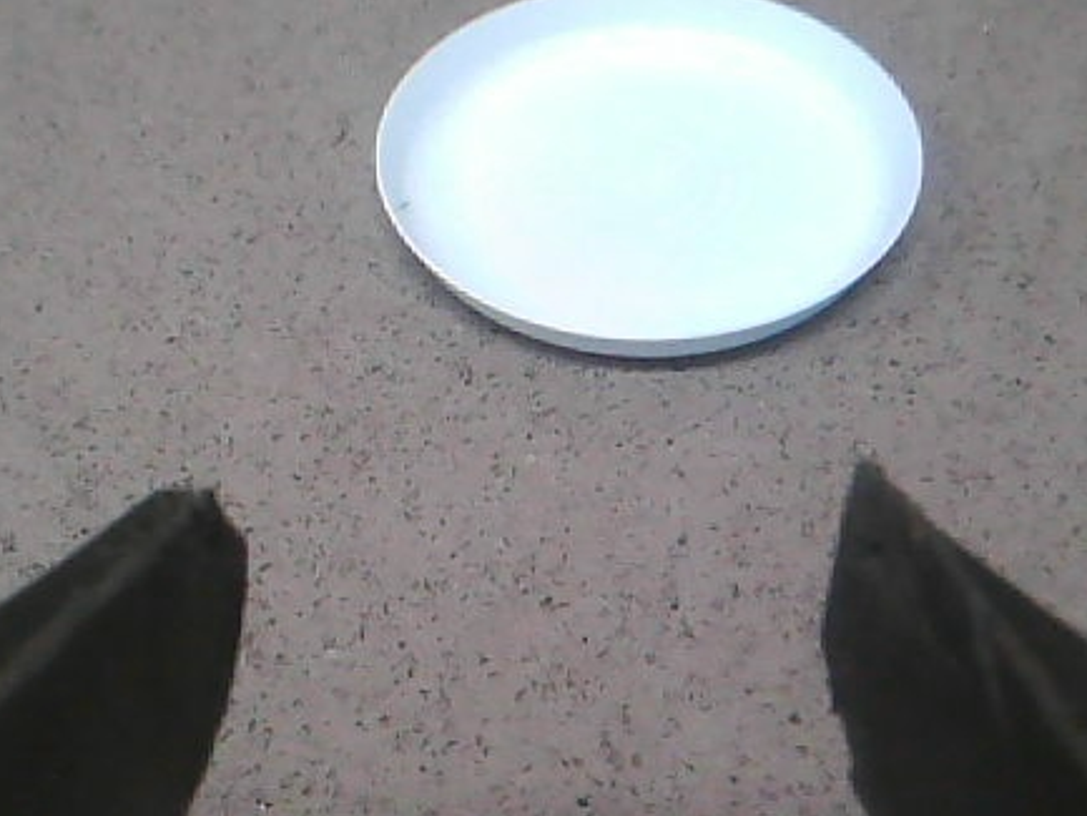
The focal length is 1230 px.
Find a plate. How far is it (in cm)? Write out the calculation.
Position in the image: (638, 166)
Edges: (377, 169), (920, 169)
Size in pixels = 920 - 377 = 543 px
Actual size ≈ 17.9 cm
Depth = focal length · actual size / size in pixels = 1230 · 17.9 / 543 = 40.5 cm
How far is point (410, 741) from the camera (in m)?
0.300
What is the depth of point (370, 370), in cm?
37.9
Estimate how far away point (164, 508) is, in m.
0.103
